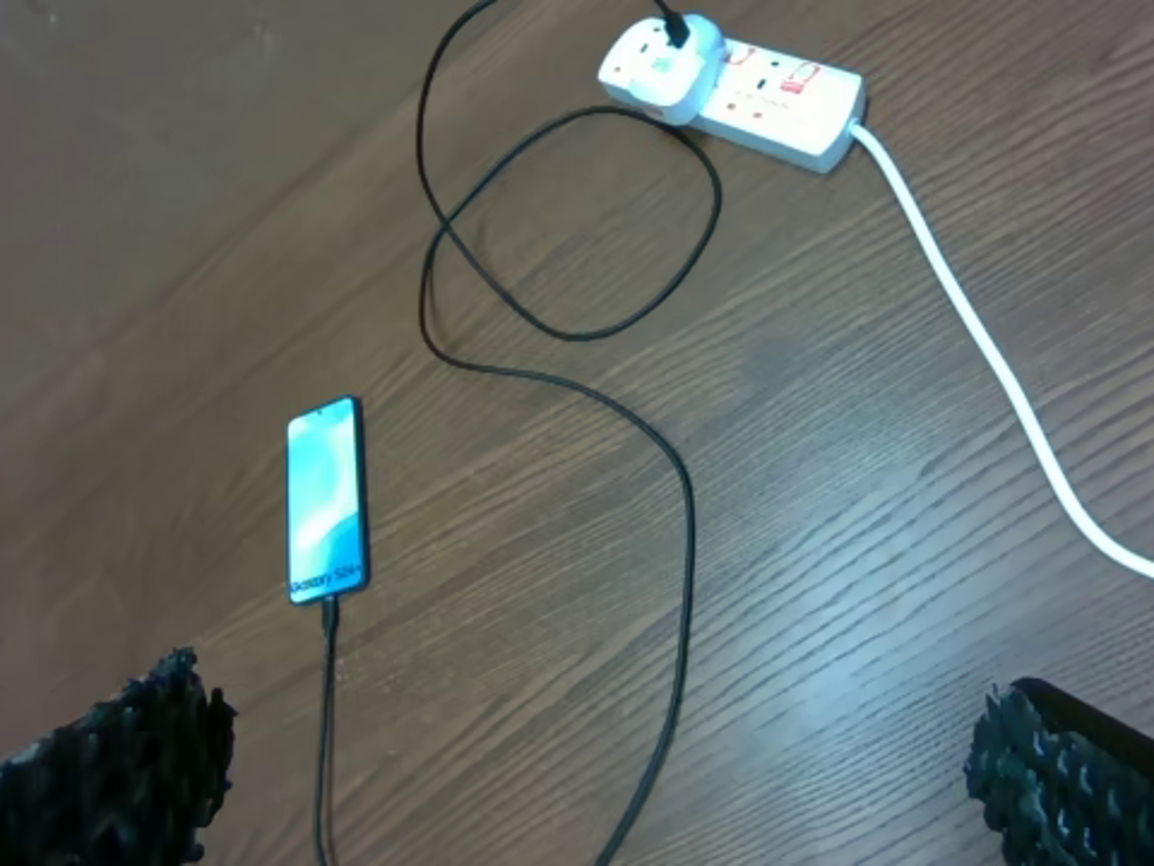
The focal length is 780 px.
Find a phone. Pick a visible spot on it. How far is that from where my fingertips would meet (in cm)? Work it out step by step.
Where the fingertips would meet: pixel (618, 717), depth: about 9.5 cm
Phone: pixel (325, 436), depth: about 63.4 cm
Ahead = object depth - fingertip depth = 63.4 - 9.5 = 53.9 cm
Right of the fingertips: about -23.9 cm
Down from the fingertips: about -3.0 cm
Distance = sqrt(ahead^2 + right^2 + down^2) = sqrt(53.9^2 + (-23.9)^2 + (-3.0)^2) = 59.0 cm
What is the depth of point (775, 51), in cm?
56.8
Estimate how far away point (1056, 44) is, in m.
0.481
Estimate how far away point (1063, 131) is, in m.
0.463
